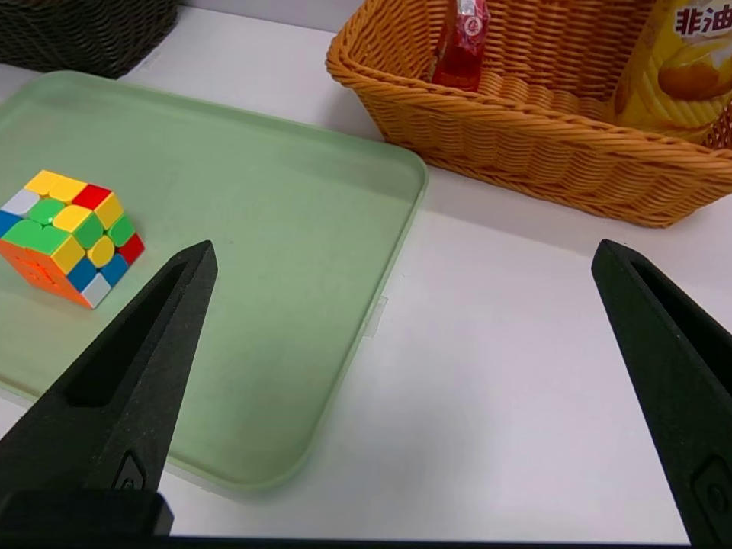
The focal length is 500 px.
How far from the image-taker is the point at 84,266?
0.970ft

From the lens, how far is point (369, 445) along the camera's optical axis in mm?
265

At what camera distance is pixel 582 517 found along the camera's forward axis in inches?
9.61

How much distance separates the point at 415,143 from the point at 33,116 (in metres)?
0.36

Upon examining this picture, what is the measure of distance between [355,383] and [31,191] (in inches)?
8.95

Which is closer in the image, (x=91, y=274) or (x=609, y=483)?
(x=609, y=483)

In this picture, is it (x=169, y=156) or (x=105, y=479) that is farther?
(x=169, y=156)

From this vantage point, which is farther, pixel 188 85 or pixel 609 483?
pixel 188 85

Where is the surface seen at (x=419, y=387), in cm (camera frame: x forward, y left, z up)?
(28.6, -3.1, -6.6)

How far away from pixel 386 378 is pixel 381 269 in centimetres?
8.0

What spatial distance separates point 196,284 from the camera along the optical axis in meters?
0.11

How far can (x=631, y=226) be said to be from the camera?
366mm

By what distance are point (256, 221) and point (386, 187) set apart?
102 millimetres

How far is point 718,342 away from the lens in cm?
9.0

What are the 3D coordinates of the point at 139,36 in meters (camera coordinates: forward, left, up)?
(0.483, 0.222, 0.233)

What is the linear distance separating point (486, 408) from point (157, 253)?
24.2cm

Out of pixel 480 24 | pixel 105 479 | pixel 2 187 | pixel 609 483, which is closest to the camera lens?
pixel 105 479

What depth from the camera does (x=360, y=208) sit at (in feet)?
1.22

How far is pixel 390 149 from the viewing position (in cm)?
39.0

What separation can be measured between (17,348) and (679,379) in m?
0.34

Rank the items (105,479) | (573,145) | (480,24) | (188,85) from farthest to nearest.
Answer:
(188,85) → (480,24) → (573,145) → (105,479)

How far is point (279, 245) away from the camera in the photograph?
13.82 inches

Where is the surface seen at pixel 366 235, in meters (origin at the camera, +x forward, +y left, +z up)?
(0.356, 0.000, 0.027)
